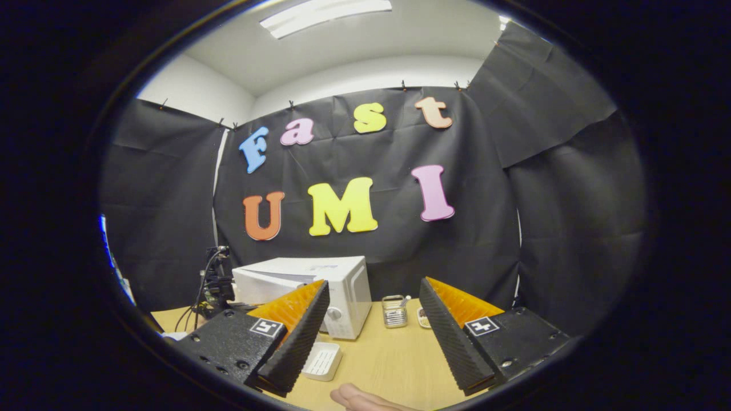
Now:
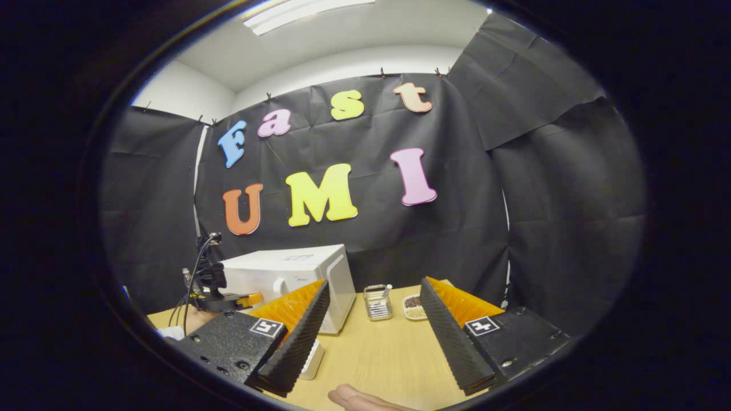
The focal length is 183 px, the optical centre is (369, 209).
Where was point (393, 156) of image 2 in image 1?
[413, 172]
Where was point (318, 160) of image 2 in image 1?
[341, 172]
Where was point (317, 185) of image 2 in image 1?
[339, 197]
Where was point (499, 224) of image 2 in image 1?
[512, 241]
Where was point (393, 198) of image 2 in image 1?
[413, 213]
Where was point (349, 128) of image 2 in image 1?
[372, 142]
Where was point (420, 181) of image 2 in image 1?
[439, 197]
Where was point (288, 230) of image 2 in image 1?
[308, 239]
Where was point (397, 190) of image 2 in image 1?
[417, 205]
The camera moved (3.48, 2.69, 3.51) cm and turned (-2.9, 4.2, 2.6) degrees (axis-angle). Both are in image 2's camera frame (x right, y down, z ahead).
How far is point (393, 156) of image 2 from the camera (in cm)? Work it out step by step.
In image 1: (413, 172)
Lens distortion: too large to triangulate
Depth ≈ 85.5 cm
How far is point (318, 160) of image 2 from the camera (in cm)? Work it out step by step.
In image 1: (341, 172)
Lens distortion: too large to triangulate
Depth ≈ 91.3 cm
